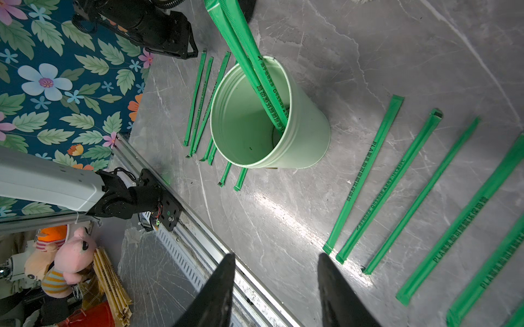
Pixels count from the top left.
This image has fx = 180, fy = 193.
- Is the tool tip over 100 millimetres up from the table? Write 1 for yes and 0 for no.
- 1.
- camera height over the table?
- 303 millimetres.
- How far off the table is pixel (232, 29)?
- 194 millimetres.
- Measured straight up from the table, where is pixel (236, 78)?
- 144 millimetres.
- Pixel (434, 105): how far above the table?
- 0 millimetres.
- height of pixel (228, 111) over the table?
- 132 millimetres.
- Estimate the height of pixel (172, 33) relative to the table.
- 112 millimetres.
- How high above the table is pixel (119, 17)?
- 194 millimetres.
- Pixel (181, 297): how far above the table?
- 0 millimetres.
